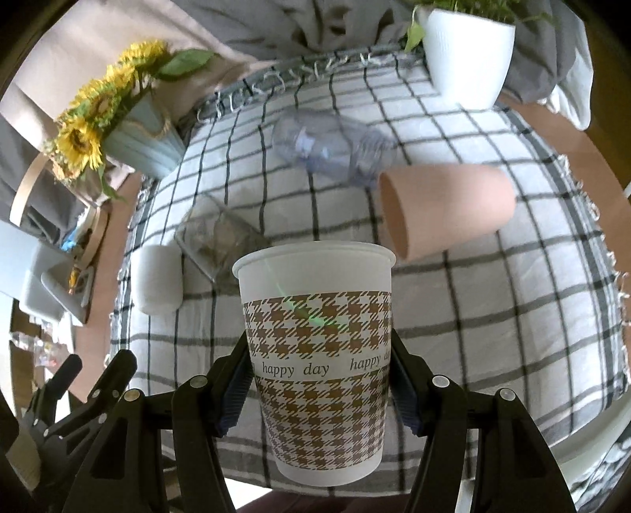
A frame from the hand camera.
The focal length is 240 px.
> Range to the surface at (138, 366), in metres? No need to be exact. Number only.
0.25
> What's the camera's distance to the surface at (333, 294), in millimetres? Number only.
75
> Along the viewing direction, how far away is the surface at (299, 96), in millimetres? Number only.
341
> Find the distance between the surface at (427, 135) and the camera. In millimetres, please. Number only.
241
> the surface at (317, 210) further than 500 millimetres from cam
no
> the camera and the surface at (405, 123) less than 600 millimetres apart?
yes
